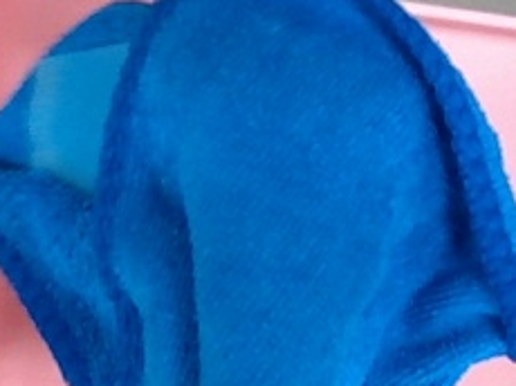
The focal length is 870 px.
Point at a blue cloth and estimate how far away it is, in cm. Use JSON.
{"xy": [238, 200], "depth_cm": 15.8}
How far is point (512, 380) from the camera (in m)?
0.47
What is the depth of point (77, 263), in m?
0.18
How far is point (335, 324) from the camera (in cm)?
15.5
